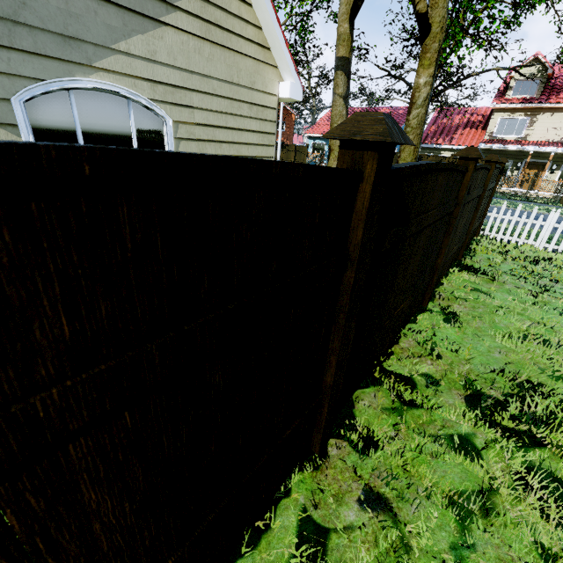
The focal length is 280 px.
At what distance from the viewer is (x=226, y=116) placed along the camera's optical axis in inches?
213

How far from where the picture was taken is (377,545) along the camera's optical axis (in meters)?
1.64

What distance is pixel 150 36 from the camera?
405 centimetres

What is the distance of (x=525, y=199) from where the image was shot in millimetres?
20047

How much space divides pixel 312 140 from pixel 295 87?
3052 cm

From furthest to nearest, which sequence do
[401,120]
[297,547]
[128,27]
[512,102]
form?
[401,120], [512,102], [128,27], [297,547]

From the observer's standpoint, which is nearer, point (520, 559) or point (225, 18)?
point (520, 559)

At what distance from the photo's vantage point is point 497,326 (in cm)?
403

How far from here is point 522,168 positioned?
22438 millimetres

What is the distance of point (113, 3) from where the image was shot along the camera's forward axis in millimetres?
3633

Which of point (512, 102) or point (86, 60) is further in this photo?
point (512, 102)

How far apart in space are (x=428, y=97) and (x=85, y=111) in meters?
7.21

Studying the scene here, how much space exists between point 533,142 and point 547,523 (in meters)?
28.6

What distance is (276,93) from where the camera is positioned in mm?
6168

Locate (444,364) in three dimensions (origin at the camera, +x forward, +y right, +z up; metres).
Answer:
(3.20, 1.86, -0.95)

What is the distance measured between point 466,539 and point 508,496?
0.52 meters

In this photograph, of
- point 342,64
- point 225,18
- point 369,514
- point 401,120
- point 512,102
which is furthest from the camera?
point 401,120

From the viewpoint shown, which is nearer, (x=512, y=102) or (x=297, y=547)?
(x=297, y=547)

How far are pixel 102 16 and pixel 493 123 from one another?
28.8 meters

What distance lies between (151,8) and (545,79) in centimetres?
2860

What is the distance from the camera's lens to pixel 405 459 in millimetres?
2164

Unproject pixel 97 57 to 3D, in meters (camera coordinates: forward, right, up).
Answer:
(3.66, -2.39, 2.91)

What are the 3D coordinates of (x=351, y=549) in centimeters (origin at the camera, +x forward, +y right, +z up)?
(165, 41, -157)
